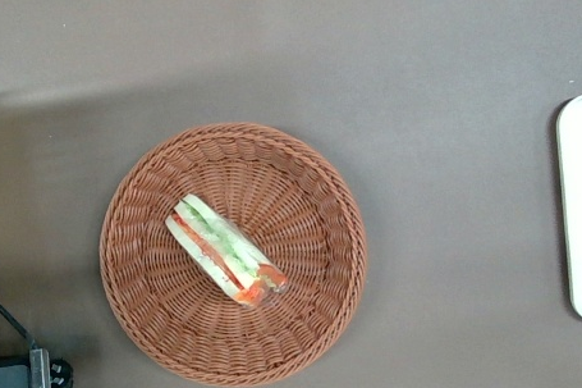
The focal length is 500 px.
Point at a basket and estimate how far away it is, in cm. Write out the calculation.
Pixel: (319, 313)
Endpoints: (99, 254), (366, 254)
Span in pixels = 366 - 99 = 267 px
Physical span ≈ 29.5 cm
Distance from the camera = focal length × physical span / span in pixels = 500 × 29.5 / 267 = 55.2 cm
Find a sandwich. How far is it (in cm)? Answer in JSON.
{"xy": [224, 251], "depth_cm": 49.7}
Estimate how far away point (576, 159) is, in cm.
56.4
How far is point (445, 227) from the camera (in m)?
0.584
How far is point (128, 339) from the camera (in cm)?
62.1
